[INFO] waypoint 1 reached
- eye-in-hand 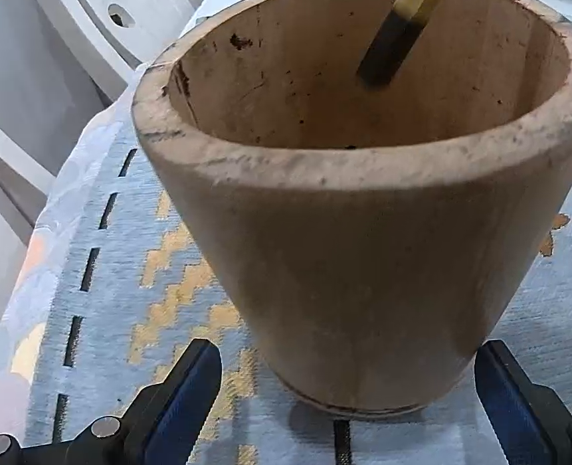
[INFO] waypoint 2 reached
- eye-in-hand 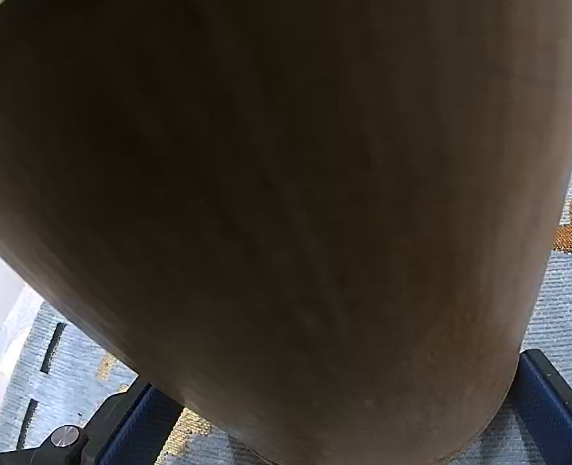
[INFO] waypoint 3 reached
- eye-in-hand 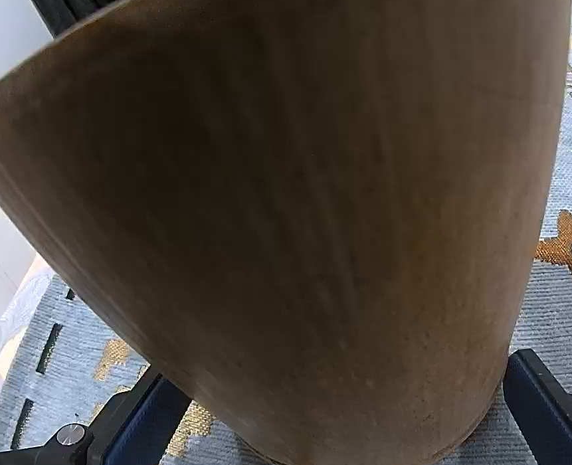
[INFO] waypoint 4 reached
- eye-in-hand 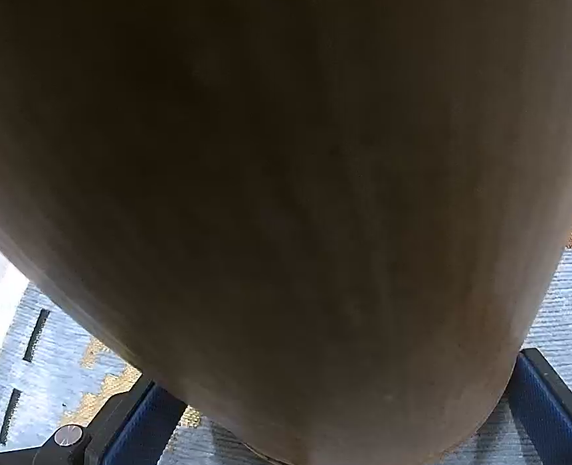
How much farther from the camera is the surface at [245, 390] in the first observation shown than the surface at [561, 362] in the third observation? 2.0 inches
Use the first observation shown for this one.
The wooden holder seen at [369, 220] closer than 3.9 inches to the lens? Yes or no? Yes
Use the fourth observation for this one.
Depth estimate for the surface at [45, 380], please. About 5.4 inches
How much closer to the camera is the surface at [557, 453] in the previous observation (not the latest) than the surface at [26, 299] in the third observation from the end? 5.1 inches
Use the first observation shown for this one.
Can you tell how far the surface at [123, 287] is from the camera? About 8.0 inches
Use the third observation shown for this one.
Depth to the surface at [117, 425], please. About 3.1 inches
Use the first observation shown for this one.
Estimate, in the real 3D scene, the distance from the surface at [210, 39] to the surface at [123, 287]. About 5.8 inches
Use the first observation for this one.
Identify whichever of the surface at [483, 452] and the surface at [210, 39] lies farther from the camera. The surface at [483, 452]
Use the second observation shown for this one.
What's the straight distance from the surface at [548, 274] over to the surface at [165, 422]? About 4.9 inches
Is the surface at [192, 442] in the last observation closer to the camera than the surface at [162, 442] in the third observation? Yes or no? No
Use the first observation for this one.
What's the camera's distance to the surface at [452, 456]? About 5.1 inches
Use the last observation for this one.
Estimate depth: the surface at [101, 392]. About 5.0 inches
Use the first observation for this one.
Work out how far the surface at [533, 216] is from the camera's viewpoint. About 2.3 inches
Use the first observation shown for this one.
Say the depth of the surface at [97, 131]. About 12.0 inches
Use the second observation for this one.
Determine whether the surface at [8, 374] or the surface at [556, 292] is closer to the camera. The surface at [556, 292]
